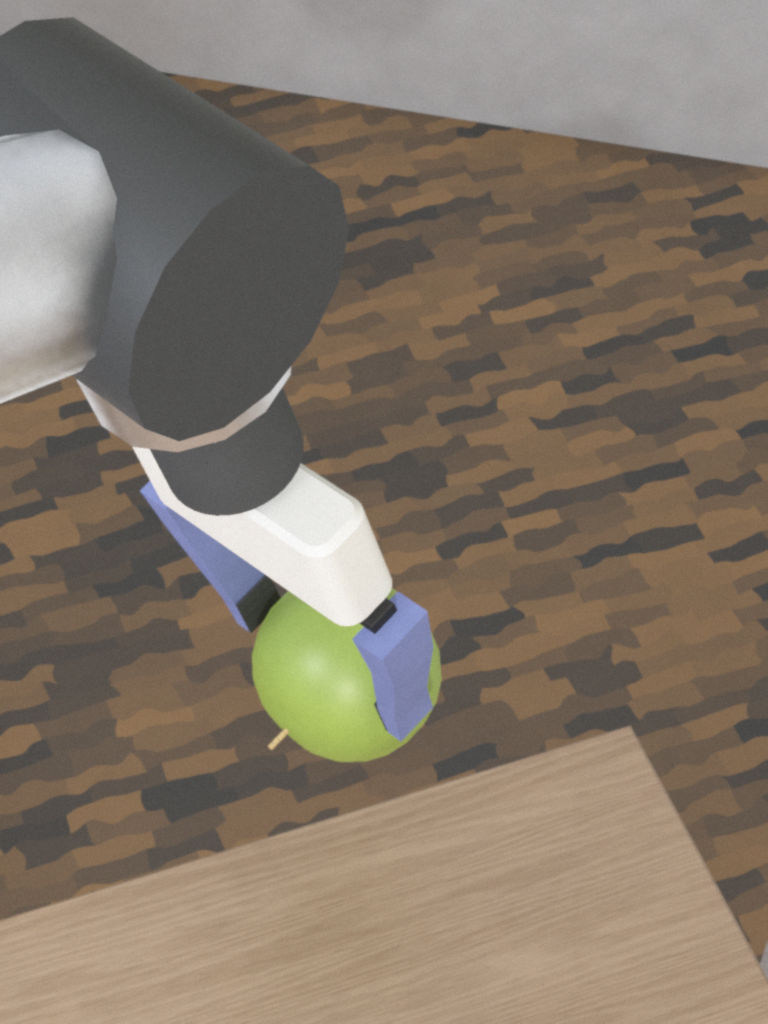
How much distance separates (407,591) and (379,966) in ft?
4.294

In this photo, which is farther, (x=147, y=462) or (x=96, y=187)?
(x=147, y=462)

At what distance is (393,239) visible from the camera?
2579 millimetres

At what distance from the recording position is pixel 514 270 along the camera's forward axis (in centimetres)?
255.0

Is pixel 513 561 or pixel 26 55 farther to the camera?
pixel 513 561

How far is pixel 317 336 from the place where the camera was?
2472 mm

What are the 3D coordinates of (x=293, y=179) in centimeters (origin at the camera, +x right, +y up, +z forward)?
(-2.7, 9.9, 64.4)

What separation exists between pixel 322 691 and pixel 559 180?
186.5cm

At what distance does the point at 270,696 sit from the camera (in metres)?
0.885

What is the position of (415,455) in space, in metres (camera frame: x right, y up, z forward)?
(0.034, 0.061, 2.358)

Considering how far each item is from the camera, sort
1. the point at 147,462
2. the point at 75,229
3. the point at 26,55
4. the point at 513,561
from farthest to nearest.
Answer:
the point at 513,561, the point at 147,462, the point at 26,55, the point at 75,229

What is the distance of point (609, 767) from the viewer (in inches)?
39.44

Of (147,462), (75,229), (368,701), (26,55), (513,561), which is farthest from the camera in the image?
(513,561)

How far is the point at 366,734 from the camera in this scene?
876 millimetres

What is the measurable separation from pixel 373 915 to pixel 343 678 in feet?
0.455

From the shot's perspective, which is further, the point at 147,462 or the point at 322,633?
the point at 322,633

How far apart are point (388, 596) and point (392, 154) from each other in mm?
1853

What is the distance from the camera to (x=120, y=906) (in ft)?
3.113

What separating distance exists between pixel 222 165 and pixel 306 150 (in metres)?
2.077

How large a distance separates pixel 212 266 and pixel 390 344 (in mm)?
1835

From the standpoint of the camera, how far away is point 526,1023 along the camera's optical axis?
917mm

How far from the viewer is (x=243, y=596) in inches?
35.44

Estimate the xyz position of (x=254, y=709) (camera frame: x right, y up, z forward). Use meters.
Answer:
(-0.127, -0.194, 2.137)
